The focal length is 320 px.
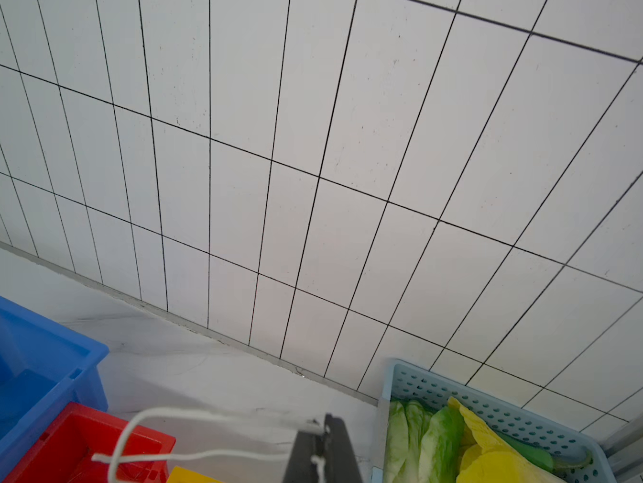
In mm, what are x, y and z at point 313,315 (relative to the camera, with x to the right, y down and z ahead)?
(-12, 100, 460)

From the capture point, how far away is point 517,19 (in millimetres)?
245

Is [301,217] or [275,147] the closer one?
[275,147]

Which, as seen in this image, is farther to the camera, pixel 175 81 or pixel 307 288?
pixel 307 288

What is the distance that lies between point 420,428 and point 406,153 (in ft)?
1.04

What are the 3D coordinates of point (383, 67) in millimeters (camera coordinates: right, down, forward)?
(54, -141, 286)

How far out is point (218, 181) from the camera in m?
0.40

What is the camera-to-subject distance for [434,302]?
0.39m

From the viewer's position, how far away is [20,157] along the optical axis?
481 mm

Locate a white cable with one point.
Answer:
[198, 412]

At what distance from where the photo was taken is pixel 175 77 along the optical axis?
35.1 cm

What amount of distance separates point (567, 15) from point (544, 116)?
6.4cm

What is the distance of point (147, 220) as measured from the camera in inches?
18.49

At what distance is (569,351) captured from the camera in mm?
362

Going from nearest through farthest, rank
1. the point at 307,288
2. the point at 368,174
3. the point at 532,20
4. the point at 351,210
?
1. the point at 532,20
2. the point at 368,174
3. the point at 351,210
4. the point at 307,288

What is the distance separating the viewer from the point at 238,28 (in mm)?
308

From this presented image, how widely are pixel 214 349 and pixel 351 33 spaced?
1.424 feet

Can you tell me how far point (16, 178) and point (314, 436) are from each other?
25.70 inches
